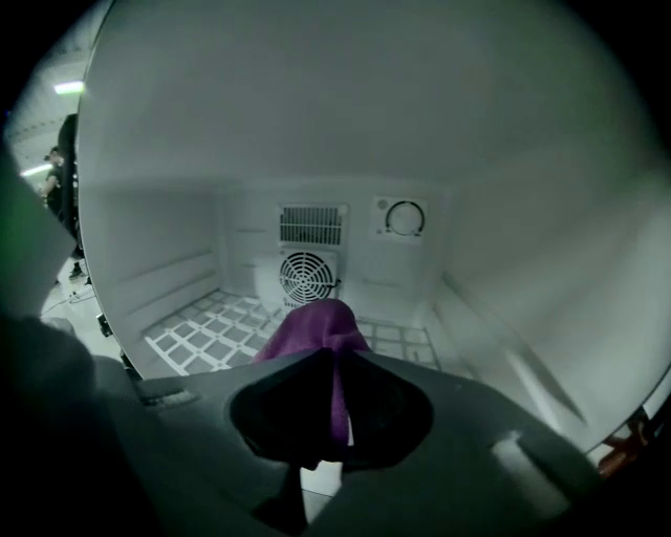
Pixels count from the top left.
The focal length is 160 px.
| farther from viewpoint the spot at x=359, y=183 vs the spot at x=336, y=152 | spot at x=359, y=183 |
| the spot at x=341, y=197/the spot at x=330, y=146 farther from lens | spot at x=341, y=197 |
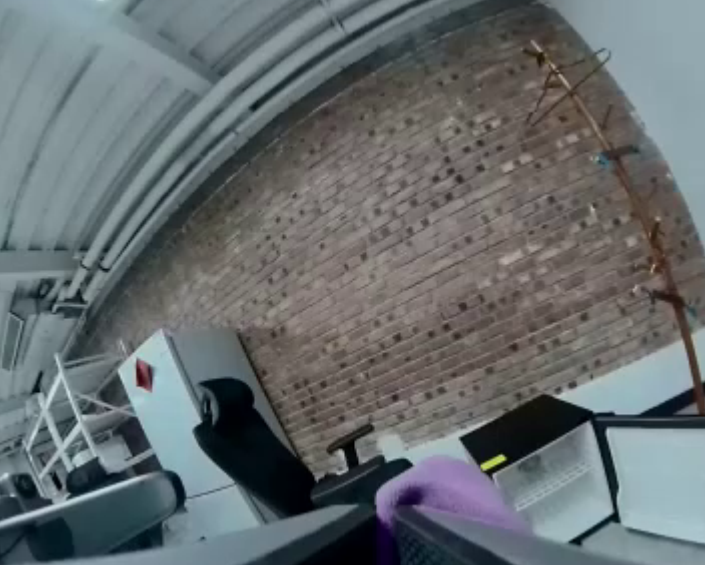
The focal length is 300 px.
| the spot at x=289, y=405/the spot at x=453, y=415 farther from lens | spot at x=289, y=405 |
